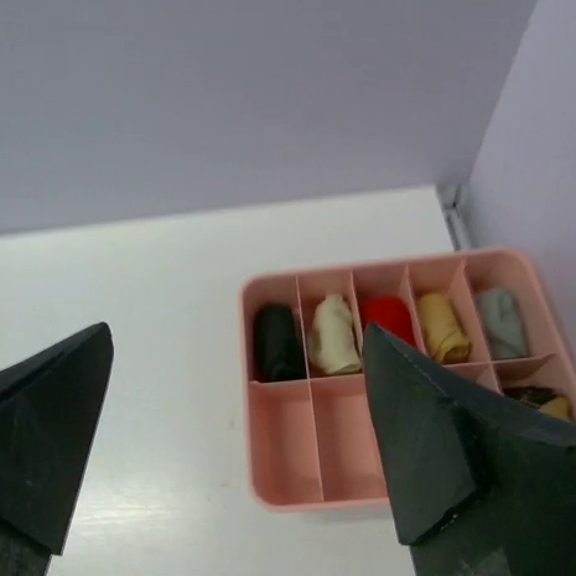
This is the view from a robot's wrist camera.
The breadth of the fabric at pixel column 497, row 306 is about 3.8 cm.
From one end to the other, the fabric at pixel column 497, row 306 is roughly 7.5 cm.
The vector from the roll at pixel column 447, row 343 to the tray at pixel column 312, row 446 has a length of 17.3 cm.
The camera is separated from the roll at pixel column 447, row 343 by 49.4 cm.
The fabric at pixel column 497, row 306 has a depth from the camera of 50.5 cm.
